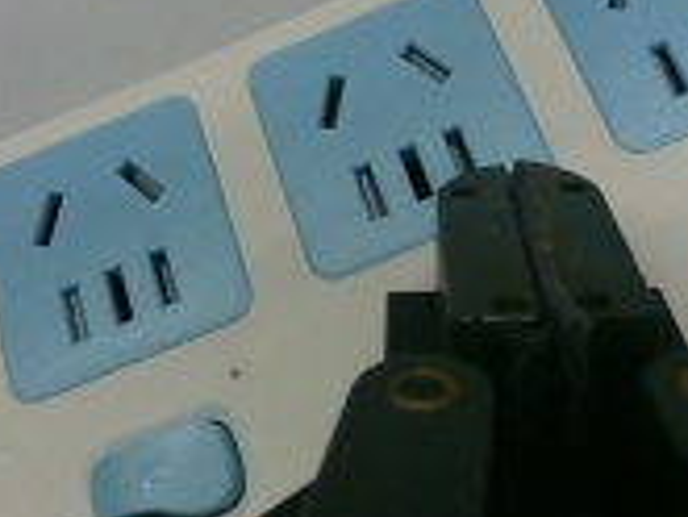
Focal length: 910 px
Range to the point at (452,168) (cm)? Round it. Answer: 12 centimeters.
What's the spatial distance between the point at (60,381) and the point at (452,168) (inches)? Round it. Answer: 2 inches.
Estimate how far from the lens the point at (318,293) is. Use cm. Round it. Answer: 12 centimeters.
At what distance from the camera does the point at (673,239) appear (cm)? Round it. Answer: 11 centimeters.
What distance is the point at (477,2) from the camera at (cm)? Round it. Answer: 12 centimeters.
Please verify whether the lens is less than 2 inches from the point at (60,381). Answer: No.
